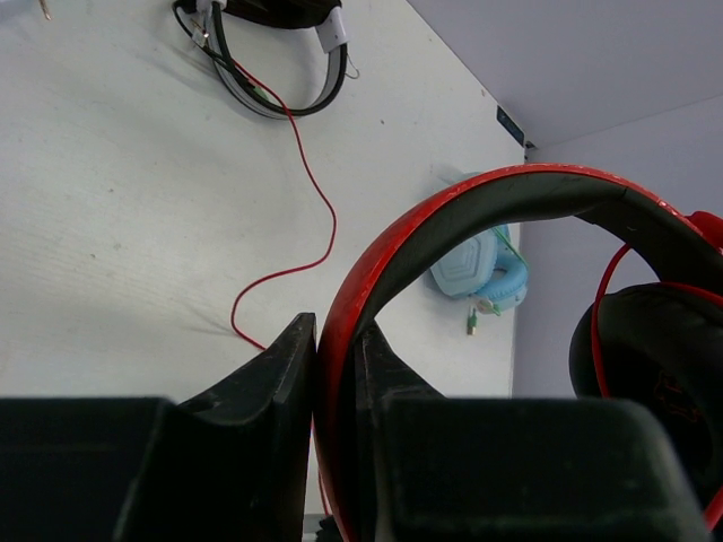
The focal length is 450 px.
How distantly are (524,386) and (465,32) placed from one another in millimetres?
610

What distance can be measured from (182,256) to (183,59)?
0.184 m

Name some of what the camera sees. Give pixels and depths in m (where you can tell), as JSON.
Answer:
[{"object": "red headband", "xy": [395, 248], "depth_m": 0.122}, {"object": "cable", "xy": [312, 180]}]

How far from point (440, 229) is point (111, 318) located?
0.309m

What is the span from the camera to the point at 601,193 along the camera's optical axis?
14.5cm

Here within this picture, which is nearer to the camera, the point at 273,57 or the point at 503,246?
the point at 273,57

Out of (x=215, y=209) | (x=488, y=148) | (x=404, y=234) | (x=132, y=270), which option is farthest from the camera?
(x=488, y=148)

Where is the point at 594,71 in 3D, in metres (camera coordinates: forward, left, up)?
(0.722, -0.398, 0.336)

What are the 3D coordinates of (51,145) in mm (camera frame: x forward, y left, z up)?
(328, 226, 98)

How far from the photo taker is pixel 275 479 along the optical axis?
70 mm

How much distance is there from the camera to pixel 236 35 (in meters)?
0.447

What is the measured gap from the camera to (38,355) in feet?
1.024

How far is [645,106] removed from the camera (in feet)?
2.548

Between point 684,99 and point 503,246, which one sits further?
point 684,99

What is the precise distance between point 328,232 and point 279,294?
0.098 metres

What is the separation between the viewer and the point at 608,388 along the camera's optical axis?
0.180 meters

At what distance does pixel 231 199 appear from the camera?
0.427m

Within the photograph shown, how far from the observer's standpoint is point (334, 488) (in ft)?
0.366
